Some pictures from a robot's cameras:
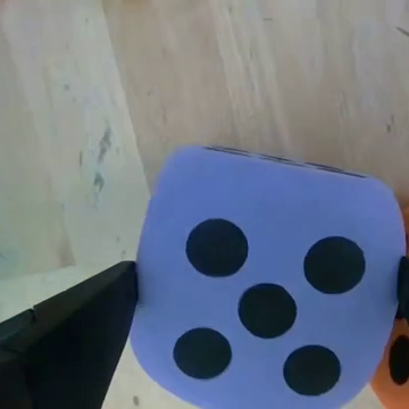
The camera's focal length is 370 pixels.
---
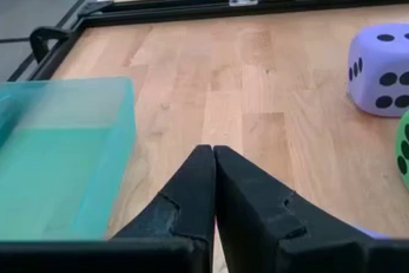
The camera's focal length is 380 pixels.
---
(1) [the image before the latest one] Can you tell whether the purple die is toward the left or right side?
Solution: right
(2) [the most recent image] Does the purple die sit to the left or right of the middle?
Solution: right
